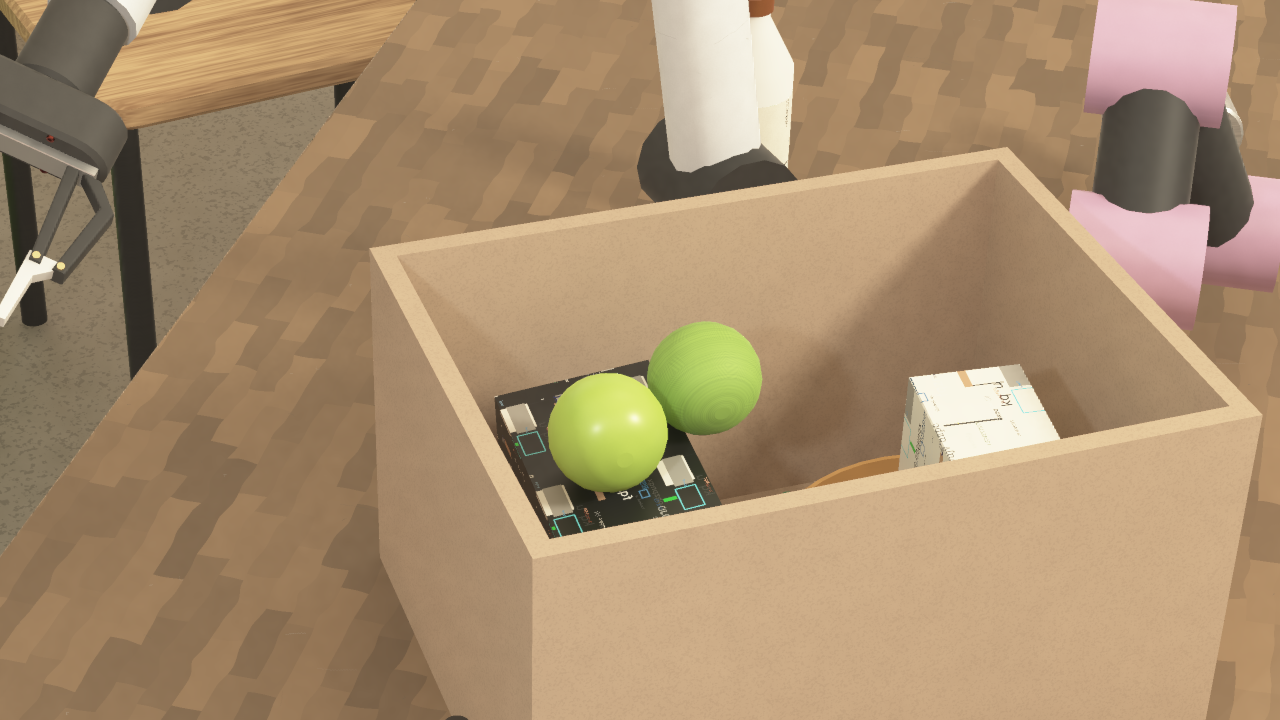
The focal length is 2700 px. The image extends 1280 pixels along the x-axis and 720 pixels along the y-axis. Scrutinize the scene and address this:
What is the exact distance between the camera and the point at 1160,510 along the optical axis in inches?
55.99

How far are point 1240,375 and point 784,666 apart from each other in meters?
0.58

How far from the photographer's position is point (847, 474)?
1610 mm

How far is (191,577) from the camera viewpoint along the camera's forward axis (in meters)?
1.63

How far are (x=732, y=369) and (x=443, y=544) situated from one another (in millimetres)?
184

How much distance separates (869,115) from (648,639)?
0.88m

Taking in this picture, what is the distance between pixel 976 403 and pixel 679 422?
168mm

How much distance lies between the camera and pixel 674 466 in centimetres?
149.2

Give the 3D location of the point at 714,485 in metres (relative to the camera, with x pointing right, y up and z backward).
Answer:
(0.047, -0.079, -1.692)

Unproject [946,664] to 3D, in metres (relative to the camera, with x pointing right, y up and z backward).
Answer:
(0.162, -0.161, -1.429)

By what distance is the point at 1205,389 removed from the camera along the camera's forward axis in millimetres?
1437

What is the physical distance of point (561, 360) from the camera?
1.60 meters

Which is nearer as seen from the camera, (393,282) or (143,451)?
(393,282)

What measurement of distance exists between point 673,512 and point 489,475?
0.500ft

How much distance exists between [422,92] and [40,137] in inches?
24.64

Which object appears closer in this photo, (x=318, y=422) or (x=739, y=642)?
(x=739, y=642)

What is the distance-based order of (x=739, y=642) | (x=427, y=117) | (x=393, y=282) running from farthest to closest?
(x=427, y=117), (x=393, y=282), (x=739, y=642)

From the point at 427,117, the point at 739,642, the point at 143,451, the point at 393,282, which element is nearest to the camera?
the point at 739,642

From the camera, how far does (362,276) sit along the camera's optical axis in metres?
1.92

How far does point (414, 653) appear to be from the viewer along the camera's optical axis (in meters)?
1.57

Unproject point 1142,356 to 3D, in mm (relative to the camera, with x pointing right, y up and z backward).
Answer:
(279, 2, -1498)

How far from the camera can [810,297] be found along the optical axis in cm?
163.8
